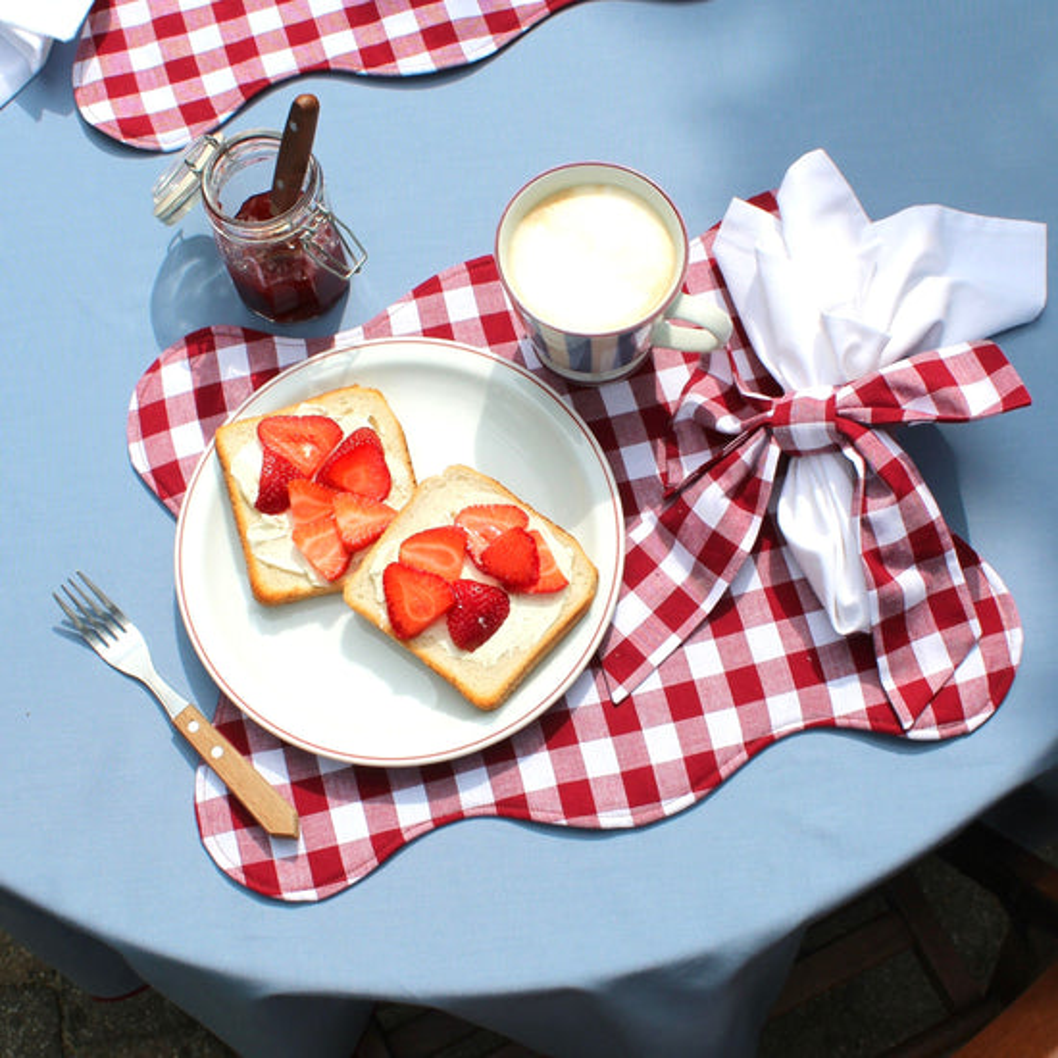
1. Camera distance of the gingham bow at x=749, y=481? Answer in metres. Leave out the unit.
0.836
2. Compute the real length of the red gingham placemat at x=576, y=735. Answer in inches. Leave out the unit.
17.0
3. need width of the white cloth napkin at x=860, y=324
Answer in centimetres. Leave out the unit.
15.6
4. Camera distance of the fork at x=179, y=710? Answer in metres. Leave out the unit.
0.830
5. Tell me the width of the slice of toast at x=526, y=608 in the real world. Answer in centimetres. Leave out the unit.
10.1
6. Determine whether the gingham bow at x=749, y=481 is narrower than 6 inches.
no
